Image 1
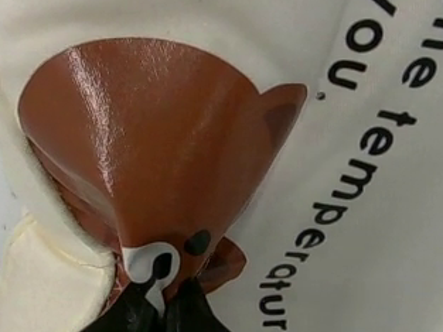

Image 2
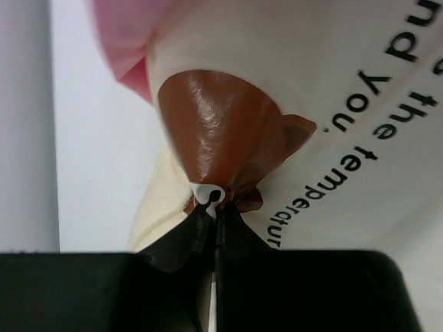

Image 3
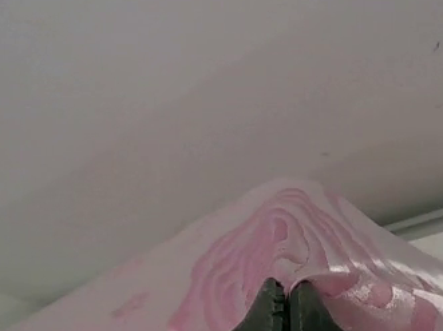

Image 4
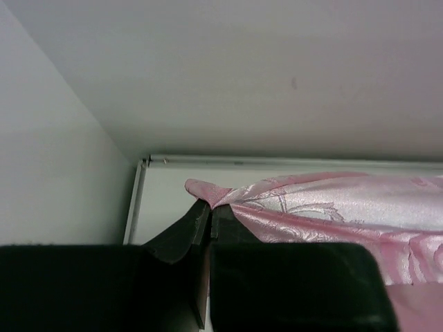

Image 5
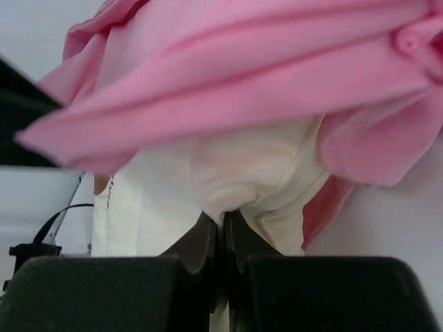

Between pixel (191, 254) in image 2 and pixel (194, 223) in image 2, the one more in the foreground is pixel (191, 254) in image 2.
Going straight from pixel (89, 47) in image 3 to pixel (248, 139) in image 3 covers 7 in.
